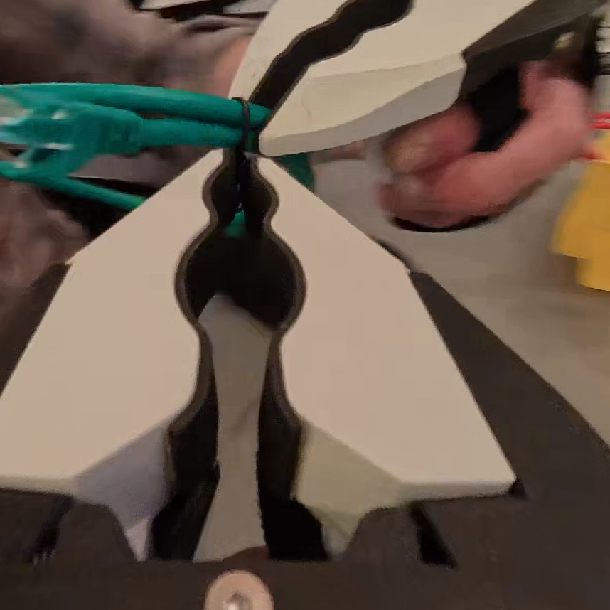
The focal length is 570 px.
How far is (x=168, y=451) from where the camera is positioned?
0.071m

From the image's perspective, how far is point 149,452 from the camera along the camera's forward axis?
0.227 feet

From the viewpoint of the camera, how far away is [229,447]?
35.0 cm

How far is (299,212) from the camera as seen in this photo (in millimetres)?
109

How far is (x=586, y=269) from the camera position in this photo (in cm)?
42.5

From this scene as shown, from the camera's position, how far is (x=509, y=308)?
429 millimetres

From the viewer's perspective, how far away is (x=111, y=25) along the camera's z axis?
1.239 ft

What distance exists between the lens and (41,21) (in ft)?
1.137

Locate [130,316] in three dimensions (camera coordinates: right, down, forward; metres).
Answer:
(-0.026, 0.001, 0.084)

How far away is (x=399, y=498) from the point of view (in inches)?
2.71
